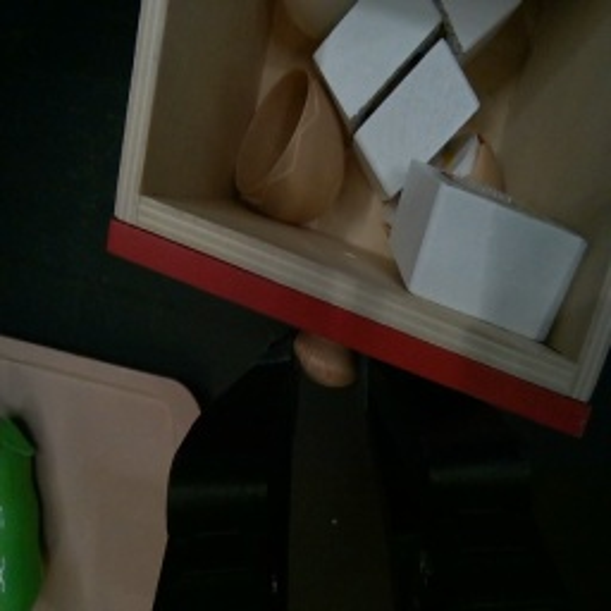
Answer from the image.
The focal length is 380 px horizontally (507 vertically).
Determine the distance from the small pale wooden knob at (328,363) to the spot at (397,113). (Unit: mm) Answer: 59 mm
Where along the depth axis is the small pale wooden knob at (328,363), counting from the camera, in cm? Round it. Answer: 11 cm
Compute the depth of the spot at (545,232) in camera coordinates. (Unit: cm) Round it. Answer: 8 cm
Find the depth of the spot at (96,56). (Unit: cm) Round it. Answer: 15 cm
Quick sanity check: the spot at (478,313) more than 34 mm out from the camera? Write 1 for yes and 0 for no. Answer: 1
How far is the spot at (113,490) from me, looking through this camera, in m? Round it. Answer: 0.17 m
